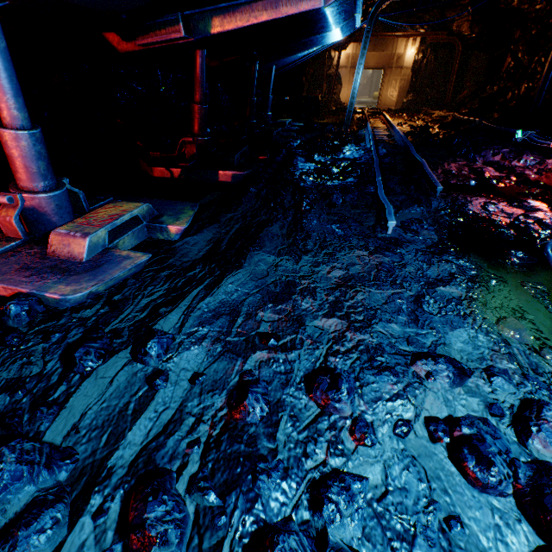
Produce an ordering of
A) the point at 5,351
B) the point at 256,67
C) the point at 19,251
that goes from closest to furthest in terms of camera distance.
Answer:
the point at 5,351 → the point at 19,251 → the point at 256,67

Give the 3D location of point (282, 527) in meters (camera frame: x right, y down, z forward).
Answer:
(0.02, 0.85, 0.93)

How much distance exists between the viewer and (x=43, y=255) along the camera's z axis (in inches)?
82.6

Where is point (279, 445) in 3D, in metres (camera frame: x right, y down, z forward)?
(0.01, 0.73, 1.18)

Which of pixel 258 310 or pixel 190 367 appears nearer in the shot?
pixel 190 367

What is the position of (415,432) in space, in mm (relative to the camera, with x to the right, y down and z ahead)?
(640, 720, 1269)

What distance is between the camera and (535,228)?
3.27 m

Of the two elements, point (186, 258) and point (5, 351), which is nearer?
point (5, 351)

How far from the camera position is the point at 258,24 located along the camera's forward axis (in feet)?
10.2

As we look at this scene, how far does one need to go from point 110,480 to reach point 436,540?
3.97 ft

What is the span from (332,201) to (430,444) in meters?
2.94

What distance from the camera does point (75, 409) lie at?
1.28 metres

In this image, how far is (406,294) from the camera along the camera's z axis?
209 centimetres

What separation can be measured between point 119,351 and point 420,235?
2.98m

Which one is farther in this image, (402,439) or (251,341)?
(251,341)

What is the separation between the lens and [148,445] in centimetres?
118

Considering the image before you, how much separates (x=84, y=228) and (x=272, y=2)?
3026 mm

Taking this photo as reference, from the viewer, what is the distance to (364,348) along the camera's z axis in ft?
5.33

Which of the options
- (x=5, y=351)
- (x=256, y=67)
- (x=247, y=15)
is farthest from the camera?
(x=256, y=67)

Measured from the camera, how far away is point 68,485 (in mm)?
1052

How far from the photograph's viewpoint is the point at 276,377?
1459 mm

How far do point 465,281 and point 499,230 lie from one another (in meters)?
1.49

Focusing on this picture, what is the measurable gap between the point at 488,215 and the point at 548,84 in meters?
7.85
